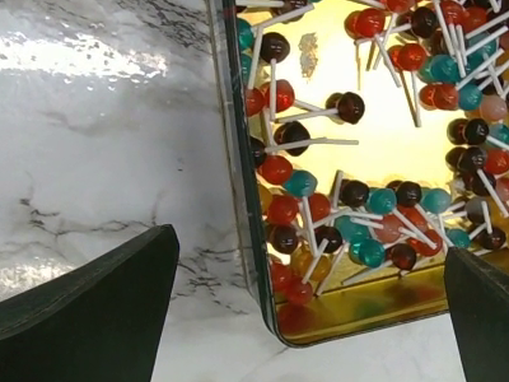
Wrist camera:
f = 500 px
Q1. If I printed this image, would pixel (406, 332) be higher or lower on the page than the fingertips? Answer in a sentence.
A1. Pixel (406, 332) is lower in the image.

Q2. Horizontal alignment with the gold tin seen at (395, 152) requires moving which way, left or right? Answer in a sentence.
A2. From the hand's current position, the gold tin seen at (395, 152) is to the right.

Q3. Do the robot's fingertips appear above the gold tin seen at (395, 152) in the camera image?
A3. No.

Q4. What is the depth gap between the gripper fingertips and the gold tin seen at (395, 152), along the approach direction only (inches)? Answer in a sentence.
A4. The forward offset of the gold tin seen at (395, 152) from the gripper's fingertips along the gripper's axis is 4.1 in.

